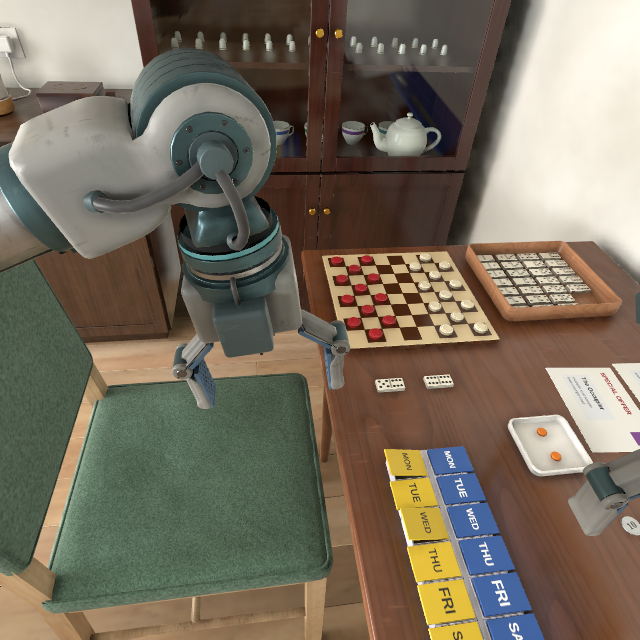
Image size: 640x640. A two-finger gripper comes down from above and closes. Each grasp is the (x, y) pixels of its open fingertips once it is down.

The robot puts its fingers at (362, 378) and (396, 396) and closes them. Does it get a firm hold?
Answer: No

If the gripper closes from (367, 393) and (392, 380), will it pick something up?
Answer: No

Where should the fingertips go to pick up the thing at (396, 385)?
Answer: [[383, 376], [389, 397]]

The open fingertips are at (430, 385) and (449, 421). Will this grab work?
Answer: No

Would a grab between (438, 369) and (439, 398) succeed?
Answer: Yes

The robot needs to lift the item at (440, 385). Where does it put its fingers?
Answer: [[434, 372], [443, 393]]

